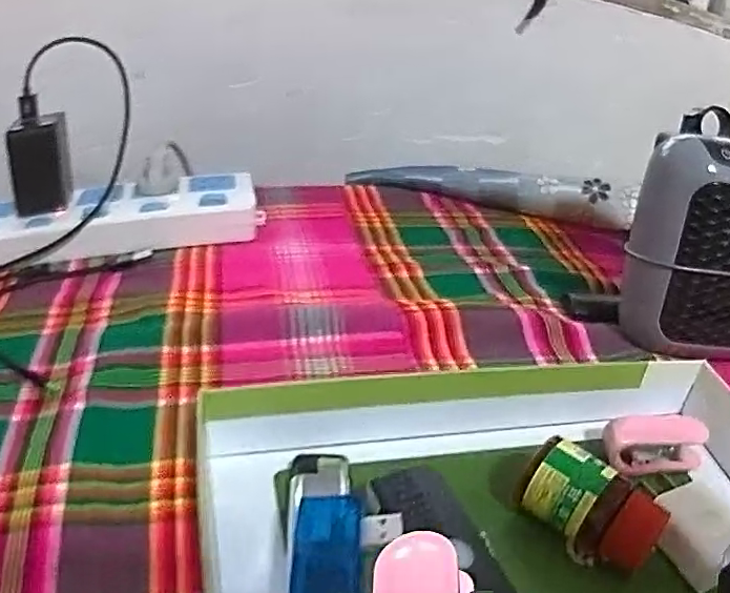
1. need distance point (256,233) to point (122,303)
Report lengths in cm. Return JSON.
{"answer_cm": 12.1}
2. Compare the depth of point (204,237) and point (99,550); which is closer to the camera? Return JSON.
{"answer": "point (99,550)"}
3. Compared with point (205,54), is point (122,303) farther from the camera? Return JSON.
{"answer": false}
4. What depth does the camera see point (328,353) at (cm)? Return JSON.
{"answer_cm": 32.6}
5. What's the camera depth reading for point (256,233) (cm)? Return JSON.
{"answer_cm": 45.2}
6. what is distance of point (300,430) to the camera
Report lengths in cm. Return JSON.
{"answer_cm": 25.6}
